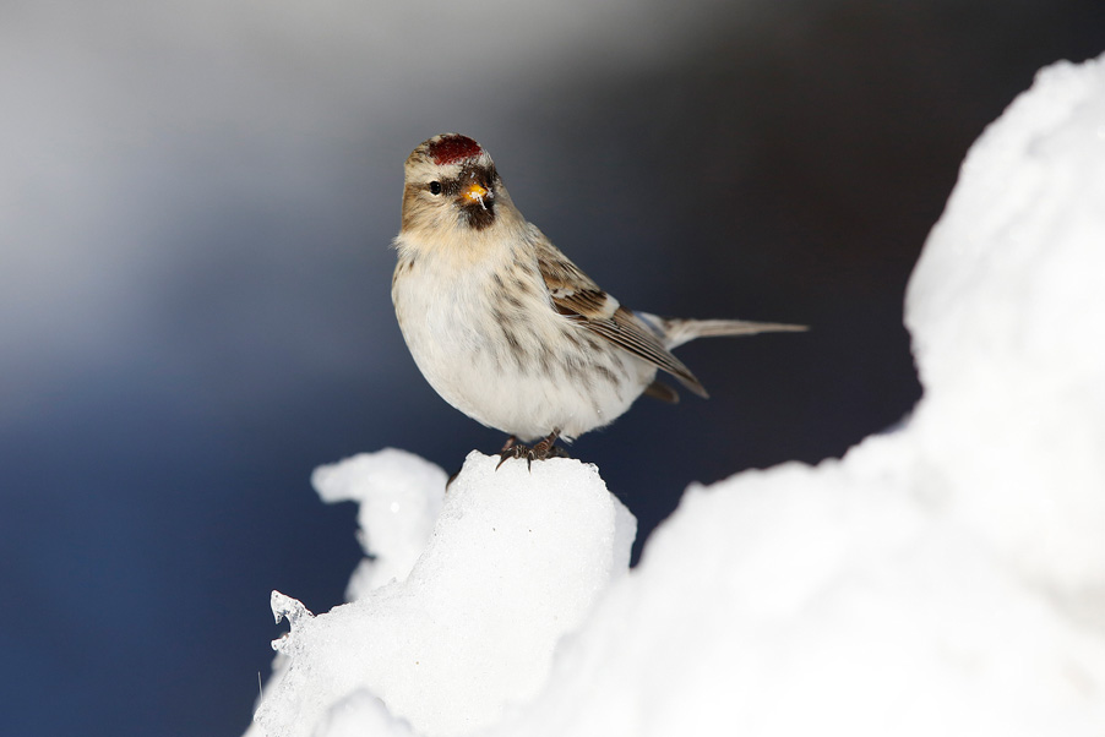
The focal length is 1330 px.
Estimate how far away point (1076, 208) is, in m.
0.17
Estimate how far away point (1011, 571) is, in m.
0.17
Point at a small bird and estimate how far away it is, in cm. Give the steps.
Location: (520, 310)
Edge pixels: (406, 207), (626, 405)
Apparent span = sqrt((626 - 406)^2 + (405 - 207)^2) = 296 px
Physical span ≈ 7.3 cm
Depth = focal length * physical span / apparent span = 1330 * 7.3 / 296 = 32.8 cm
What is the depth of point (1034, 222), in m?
0.17
